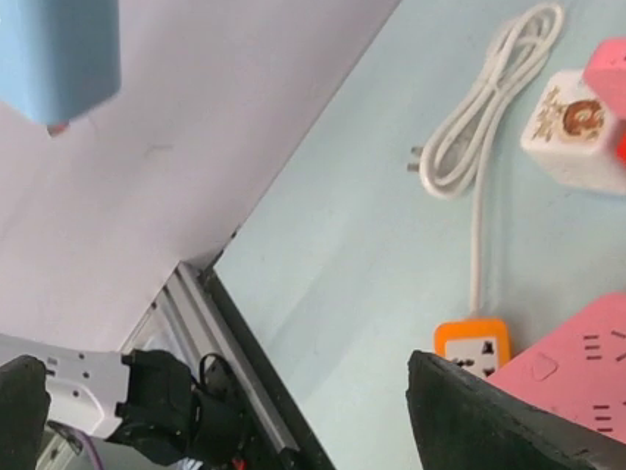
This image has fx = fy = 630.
1. Tapping the pink triangular power strip on its right edge sends it which way, toward the centre or away from the centre of the image?
toward the centre
2. Rotate this image 180 degrees: would the pink triangular power strip then appear lower than the plug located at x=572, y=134?
no
3. Would cropping away the right half of this picture keep the pink triangular power strip in view?
no
4. Scanning upward from the bottom edge of the image, which of the plug or the pink triangular power strip do you hit first?
the pink triangular power strip
